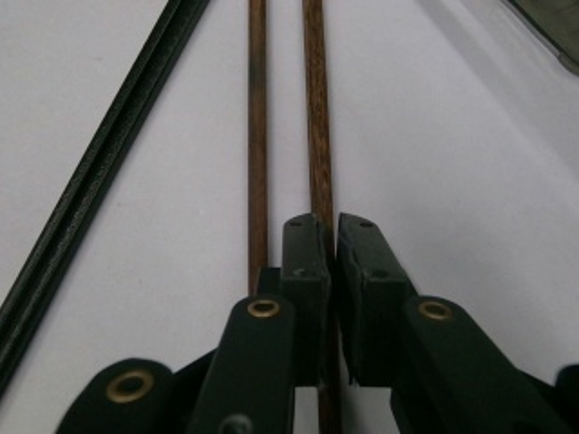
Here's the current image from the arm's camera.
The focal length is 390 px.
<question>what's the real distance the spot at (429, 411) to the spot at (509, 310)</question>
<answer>About 6 centimeters</answer>
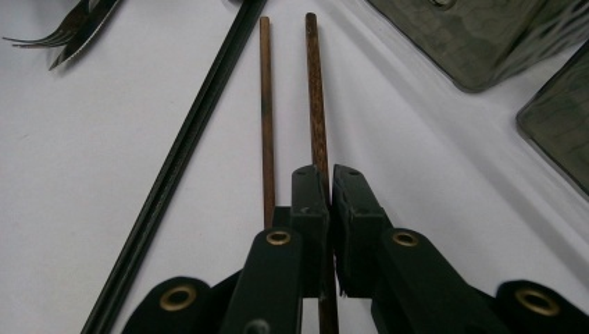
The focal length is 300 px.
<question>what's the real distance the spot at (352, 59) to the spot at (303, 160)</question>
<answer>About 8 centimeters</answer>
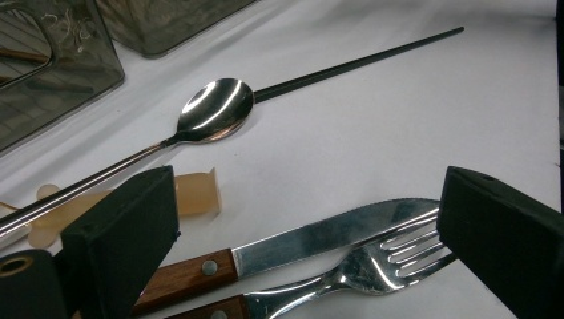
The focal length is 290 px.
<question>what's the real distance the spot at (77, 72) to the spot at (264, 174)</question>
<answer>About 12 centimeters</answer>
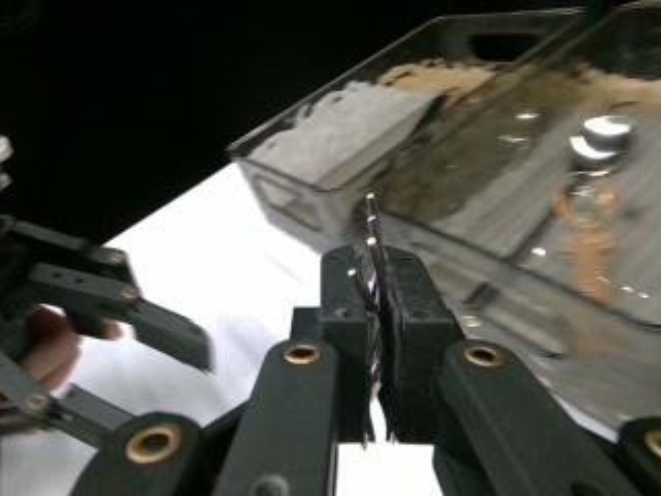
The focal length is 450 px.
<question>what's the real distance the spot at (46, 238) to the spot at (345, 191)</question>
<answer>About 16 centimeters</answer>
